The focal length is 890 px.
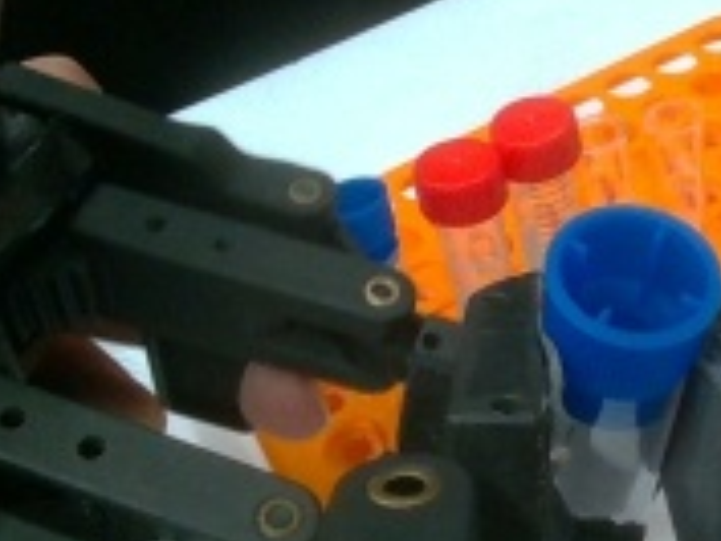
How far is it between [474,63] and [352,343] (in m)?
0.36

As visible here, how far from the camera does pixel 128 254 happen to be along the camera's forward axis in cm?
13.4

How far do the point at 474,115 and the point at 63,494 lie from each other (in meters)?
0.34

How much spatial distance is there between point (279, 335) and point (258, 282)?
0.040ft

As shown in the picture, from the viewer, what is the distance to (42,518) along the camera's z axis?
0.382 ft

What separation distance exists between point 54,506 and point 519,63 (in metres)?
0.38

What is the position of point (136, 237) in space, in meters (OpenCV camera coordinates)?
(-0.031, -0.004, 0.133)

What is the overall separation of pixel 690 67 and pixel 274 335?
26.7 cm

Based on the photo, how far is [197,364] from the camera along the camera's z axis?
167 millimetres

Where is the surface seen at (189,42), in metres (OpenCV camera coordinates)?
(-0.173, -0.239, 0.987)

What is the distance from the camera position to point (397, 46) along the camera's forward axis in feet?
1.64

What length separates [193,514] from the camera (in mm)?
109

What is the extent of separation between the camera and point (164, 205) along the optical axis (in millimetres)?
137

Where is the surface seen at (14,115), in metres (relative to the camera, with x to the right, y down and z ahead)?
(-0.050, -0.023, 0.143)

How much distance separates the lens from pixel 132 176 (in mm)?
146

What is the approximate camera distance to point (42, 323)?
5.62 inches

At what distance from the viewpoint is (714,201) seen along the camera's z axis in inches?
10.80
